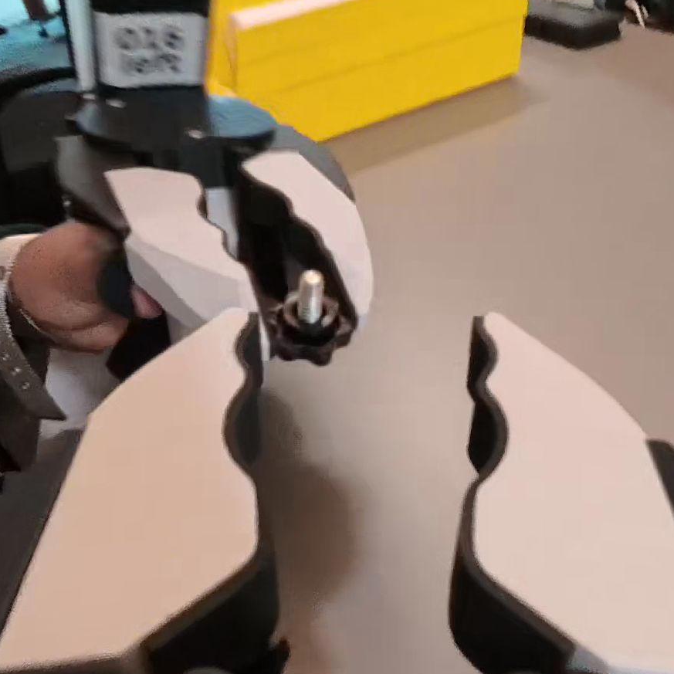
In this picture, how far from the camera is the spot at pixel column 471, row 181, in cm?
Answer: It's about 44 centimetres away.
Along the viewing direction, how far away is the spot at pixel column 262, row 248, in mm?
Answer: About 234 millimetres from the camera.
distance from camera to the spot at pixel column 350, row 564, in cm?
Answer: 22 centimetres, roughly.
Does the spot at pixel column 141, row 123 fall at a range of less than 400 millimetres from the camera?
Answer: yes
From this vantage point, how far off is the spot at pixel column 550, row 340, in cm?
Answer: Roughly 30 centimetres from the viewpoint.
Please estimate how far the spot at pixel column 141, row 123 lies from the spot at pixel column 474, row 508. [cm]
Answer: Roughly 20 centimetres.
